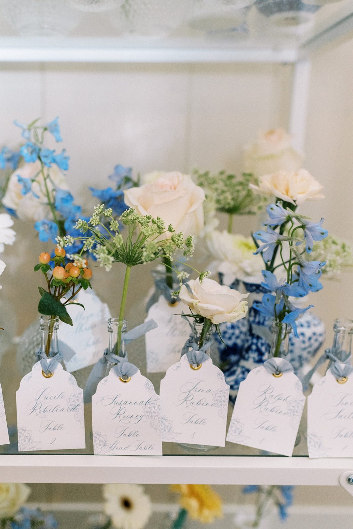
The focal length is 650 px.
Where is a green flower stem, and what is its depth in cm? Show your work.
Pixel: (122, 308)
Edge pixels: (116, 354), (128, 266)
Size in pixels = √((128 − 116)² + (354 − 266)²) = 89 px
True size ≈ 7.9 cm
Depth = focal length × true size ÷ size in pixels = 650 × 7.9 ÷ 89 = 57.7 cm
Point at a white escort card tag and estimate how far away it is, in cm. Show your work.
Pixel: (268, 409)
Edge pixels: (258, 448), (281, 358)
Size in pixels = √((281 − 258)² + (448 − 358)²) = 93 px
True size ≈ 8.2 cm
Depth = focal length × true size ÷ size in pixels = 650 × 8.2 ÷ 93 = 57.3 cm
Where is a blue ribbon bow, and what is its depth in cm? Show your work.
Pixel: (115, 359)
Edge pixels: (83, 401), (153, 319)
Size in pixels = √((153 − 83)² + (401 − 319)²) = 108 px
True size ≈ 9.6 cm
Depth = focal length × true size ÷ size in pixels = 650 × 9.6 ÷ 108 = 57.8 cm
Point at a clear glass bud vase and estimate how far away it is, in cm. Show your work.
Pixel: (201, 342)
Edge pixels: (197, 451), (201, 323)
Size in pixels = √((201 − 197)² + (451 − 323)²) = 128 px
True size ≈ 11.3 cm
Depth = focal length × true size ÷ size in pixels = 650 × 11.3 ÷ 128 = 57.4 cm
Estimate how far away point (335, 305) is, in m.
0.784
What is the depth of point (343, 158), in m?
0.753
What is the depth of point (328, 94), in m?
0.774
